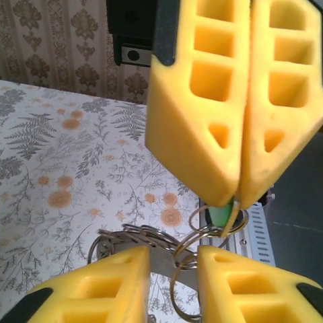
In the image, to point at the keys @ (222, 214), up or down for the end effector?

up

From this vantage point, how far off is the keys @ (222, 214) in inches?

about 3.0 in

